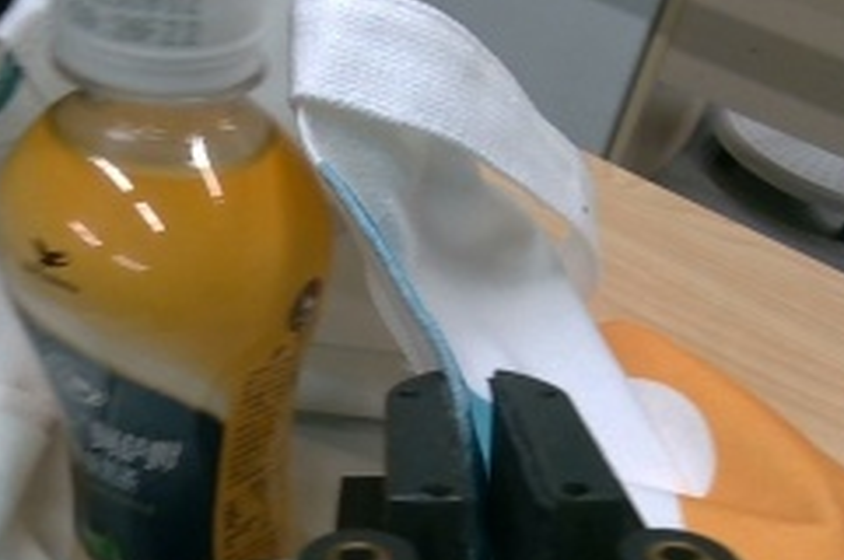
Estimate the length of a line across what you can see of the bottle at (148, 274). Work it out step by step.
Physical size: about 5.4 cm
Endpoints: (5, 274), (327, 274)
Size in pixels = 327 - 5 = 322 px
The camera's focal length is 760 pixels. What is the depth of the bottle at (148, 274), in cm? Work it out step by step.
Depth = focal length * physical size / size in pixels = 760 * 5.4 / 322 = 12.7 cm
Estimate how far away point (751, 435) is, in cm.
22.3
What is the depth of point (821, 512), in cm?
20.1
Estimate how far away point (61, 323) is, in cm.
13.0
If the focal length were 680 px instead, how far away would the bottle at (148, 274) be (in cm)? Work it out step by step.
Depth = focal length * physical size / size in pixels = 680 * 5.4 / 322 = 11.4 cm
